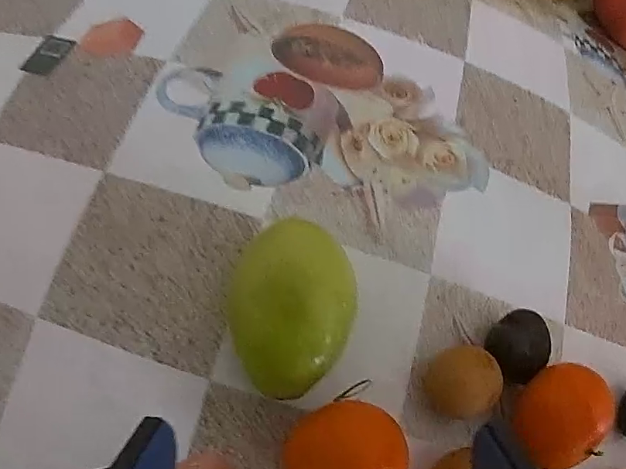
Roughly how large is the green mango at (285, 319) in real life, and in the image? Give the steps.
True size ≈ 5.2 cm
Edge pixels: (261, 394), (317, 224)
Size in pixels = √((317 − 261)² + (394 − 224)²) = 179 px
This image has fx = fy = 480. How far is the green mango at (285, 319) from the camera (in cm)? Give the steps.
Depth = focal length × true size / size in pixels = 480 × 5.2 / 179 = 13.9 cm
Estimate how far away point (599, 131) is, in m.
0.225
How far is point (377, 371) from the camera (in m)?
0.164
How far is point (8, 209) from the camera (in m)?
0.155
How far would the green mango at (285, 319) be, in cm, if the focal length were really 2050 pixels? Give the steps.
Depth = focal length × true size / size in pixels = 2050 × 5.2 / 179 = 59.6 cm
